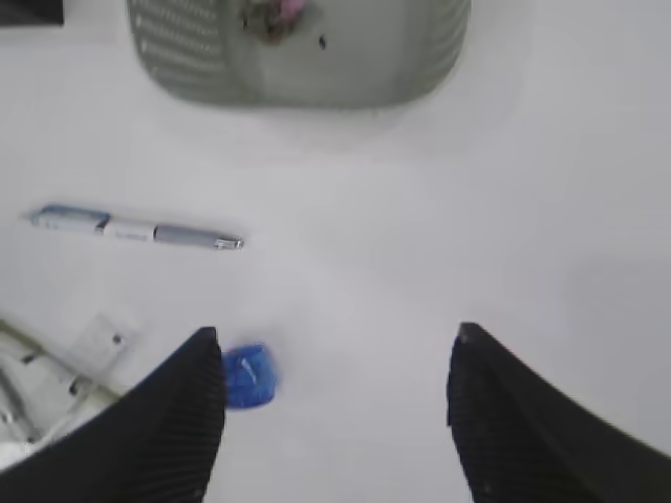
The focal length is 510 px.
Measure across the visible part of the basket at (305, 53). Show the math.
True span ≈ 16.1 cm
Edges: (137, 54), (458, 54)
Span in pixels = 458 - 137 = 321 px
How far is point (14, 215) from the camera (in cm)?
35.1
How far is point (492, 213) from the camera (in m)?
0.312
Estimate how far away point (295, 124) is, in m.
0.322
